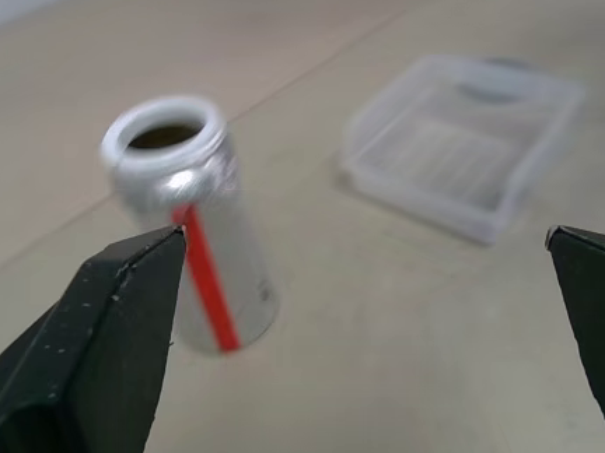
[INFO] the lid near (492,88) depth value (m): 0.349
[INFO] the box near (464,144) depth value (m): 0.319
[INFO] pixel (202,196) depth value (m): 0.198
[INFO] pixel (20,239) depth value (m): 0.314
